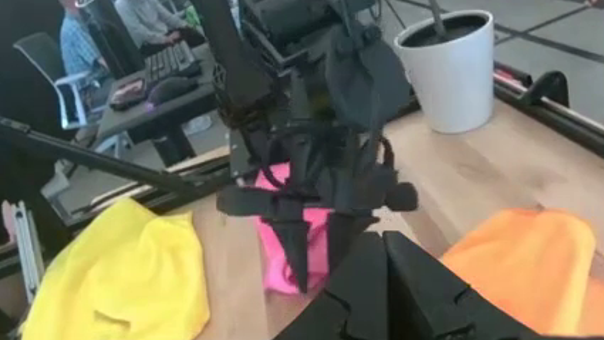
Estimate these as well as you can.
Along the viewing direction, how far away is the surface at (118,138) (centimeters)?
106.0 cm
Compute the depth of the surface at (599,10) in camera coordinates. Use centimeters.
299.3 cm
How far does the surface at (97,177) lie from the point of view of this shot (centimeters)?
80.3 cm
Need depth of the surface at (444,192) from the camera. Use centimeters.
54.2 cm
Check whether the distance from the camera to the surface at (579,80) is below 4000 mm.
yes
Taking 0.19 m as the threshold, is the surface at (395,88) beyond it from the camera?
yes
